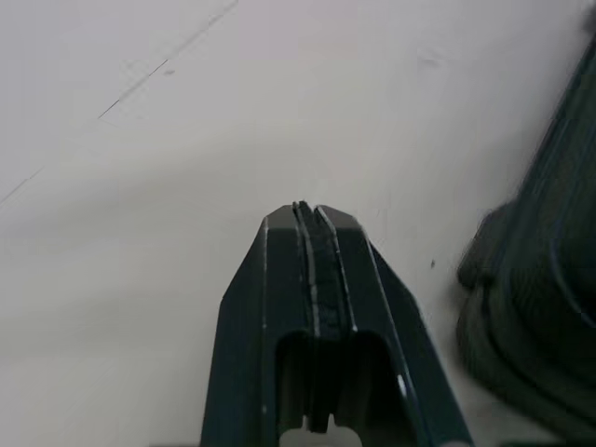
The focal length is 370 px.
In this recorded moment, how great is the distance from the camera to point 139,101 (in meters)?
0.180

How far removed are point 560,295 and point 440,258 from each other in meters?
0.038

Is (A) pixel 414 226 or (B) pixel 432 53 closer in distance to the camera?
(A) pixel 414 226

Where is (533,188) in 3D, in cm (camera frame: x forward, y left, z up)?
(9.5, -6.1, 0.9)

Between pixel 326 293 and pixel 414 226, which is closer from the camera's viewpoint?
pixel 326 293

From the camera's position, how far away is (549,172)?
3.78 inches

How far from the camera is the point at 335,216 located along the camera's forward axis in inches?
3.06

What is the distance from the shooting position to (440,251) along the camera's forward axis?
10.5 centimetres

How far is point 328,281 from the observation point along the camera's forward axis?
6.2 cm

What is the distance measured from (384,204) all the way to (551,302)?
0.183ft

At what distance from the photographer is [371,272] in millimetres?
63

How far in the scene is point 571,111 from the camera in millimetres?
114

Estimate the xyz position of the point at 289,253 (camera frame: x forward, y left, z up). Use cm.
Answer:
(6.5, 0.2, -0.5)

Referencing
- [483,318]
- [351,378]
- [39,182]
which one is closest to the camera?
[351,378]

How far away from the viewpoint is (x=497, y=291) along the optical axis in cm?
7.9

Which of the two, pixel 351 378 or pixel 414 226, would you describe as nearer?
pixel 351 378

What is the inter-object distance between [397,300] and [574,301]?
0.034 m

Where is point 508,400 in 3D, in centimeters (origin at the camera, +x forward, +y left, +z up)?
(8.5, -5.0, -4.2)

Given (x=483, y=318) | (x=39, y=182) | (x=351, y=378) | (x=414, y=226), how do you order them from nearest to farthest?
1. (x=351, y=378)
2. (x=483, y=318)
3. (x=414, y=226)
4. (x=39, y=182)

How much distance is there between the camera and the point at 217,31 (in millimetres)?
209

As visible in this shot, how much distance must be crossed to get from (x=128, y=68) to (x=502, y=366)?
21.8 cm
